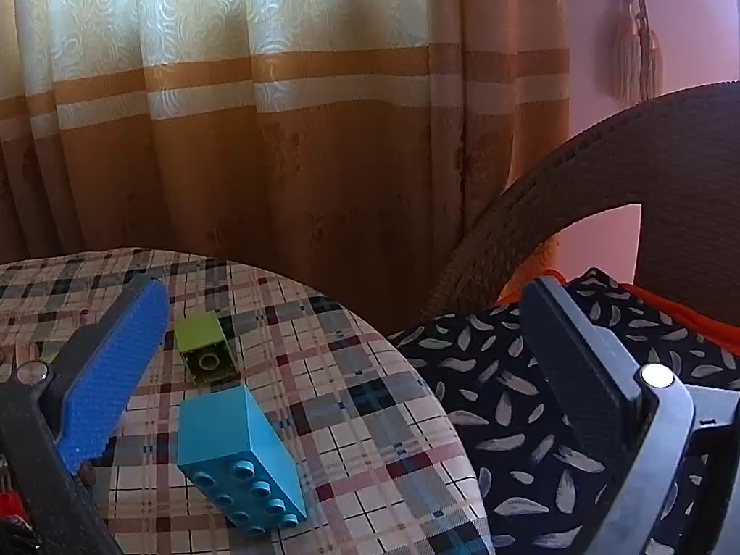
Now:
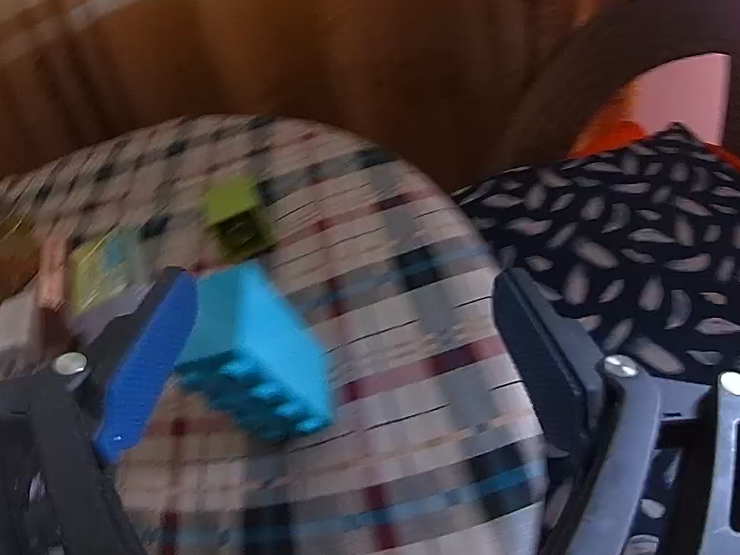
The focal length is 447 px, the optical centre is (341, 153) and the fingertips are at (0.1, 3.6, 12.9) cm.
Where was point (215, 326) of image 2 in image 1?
[207, 430]
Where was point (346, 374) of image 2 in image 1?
[318, 479]
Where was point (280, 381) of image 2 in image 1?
[271, 480]
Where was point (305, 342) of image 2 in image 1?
[282, 452]
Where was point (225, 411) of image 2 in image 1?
[221, 505]
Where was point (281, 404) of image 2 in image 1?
[271, 500]
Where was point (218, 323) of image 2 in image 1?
[211, 428]
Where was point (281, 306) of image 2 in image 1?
[263, 419]
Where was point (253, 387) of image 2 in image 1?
[252, 483]
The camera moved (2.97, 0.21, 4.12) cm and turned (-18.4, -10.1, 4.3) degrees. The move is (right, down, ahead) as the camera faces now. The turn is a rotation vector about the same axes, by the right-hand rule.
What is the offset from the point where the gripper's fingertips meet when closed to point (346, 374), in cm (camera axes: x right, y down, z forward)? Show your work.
Same point in image 1: (318, 479)
Lens distortion: too large to triangulate
Depth by eye: about 16.7 cm
Right of the camera: about 0.2 cm
Down from the camera: about 9.1 cm
Offset = (right, down, depth) - fingertips = (0.2, 9.1, 16.7) - (0.1, 3.6, 12.9) = (0.1, 5.5, 3.8) cm
Would closing now pinch that exact spot? no
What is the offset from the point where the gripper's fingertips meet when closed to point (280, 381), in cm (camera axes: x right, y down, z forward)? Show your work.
Same point in image 1: (271, 480)
Lens distortion: large, but it has little effect on this depth
Without the rotation = (271, 480) rotated by (18.4, 10.1, -4.3) degrees = (371, 296)
Parallax in x = 371 - 280 = 91 px
Pixels from centre = 371 - 341 = 30 px
Depth = (focal length * move right - pixels from centre * move ahead) / parallax = (447 * 2.97 - 30 * 4.12) / 91 = (1327.59 - 123.6) / 91 = 1203.99 / 91 = 13.2 cm
Right of the camera: about -2.0 cm
Down from the camera: about 7.5 cm
Offset = (right, down, depth) - fingertips = (-2.0, 7.5, 13.2) - (0.1, 3.6, 12.9) = (-2.1, 3.9, 0.3) cm
Would closing now pinch that exact spot? no
